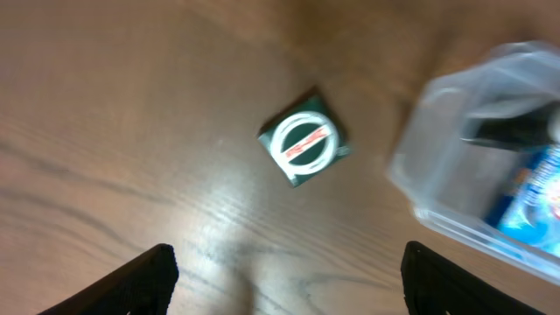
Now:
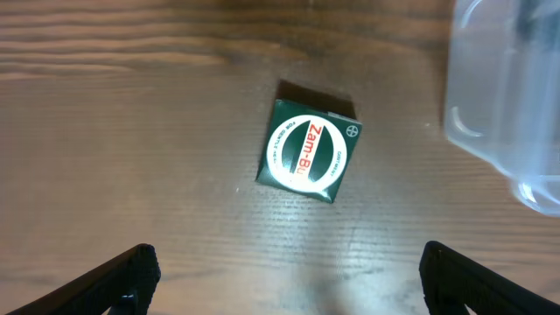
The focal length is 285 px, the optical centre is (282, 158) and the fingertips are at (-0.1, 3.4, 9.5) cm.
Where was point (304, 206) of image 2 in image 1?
[266, 179]
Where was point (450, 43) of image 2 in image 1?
[414, 108]
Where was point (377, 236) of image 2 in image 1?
[307, 226]
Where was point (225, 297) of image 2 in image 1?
[164, 227]
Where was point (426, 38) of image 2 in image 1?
[400, 97]
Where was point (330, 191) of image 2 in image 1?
[298, 178]
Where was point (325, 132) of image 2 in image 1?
[325, 140]
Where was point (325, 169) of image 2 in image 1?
[306, 163]
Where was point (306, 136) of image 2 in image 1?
[311, 133]
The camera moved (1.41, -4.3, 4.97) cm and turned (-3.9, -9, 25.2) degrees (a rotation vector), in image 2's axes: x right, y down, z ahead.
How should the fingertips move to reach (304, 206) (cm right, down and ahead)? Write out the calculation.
In image 1: (266, 179)
Lens distortion: small
Corrected for the turn = (266, 179) rotated by (3.9, 9, -25.2) degrees = (316, 155)
Parallax in y = 155 - 206 = -51 px
Pixels from centre = 155 - 158 = -3 px
Depth = (focal length · move down - pixels from centre · move ahead) / parallax = (285 · (-4.3) - (-3) · 4.97) / (-51) = (-1225.5 - (-14.91)) / (-51) = -1210.59 / (-51) = 23.7 cm
Right of the camera = (x - centre x) · depth / focal length = (304 - 282) · 23.7 / 285 = 1.8 cm
Down from the camera = (y - centre y) · depth / focal length = (206 - 158) · 23.7 / 285 = 4.0 cm
Offset = (right, down, depth) - fingertips = (1.8, 4.0, 23.7) - (-0.1, 3.4, 9.5) = (1.9, 0.6, 14.2) cm
If I closed now, would that point be between the fingertips? no
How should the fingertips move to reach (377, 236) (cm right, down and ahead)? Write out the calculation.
In image 1: (307, 226)
Lens distortion: small
Corrected for the turn = (307, 226) rotated by (3.9, 9, -25.2) degrees = (374, 181)
Parallax in y = 181 - 236 = -55 px
Pixels from centre = 181 - 158 = 23 px
Depth = (focal length · move down - pixels from centre · move ahead) / parallax = (285 · (-4.3) - 23 · 4.97) / (-55) = (-1225.5 - 114.31) / (-55) = -1339.81 / (-55) = 24.4 cm
Right of the camera = (x - centre x) · depth / focal length = (377 - 282) · 24.4 / 285 = 8.1 cm
Down from the camera = (y - centre y) · depth / focal length = (236 - 158) · 24.4 / 285 = 6.7 cm
Offset = (right, down, depth) - fingertips = (8.1, 6.7, 24.4) - (-0.1, 3.4, 9.5) = (8.2, 3.3, 14.9) cm
If I closed now, would that point be between the fingertips? no
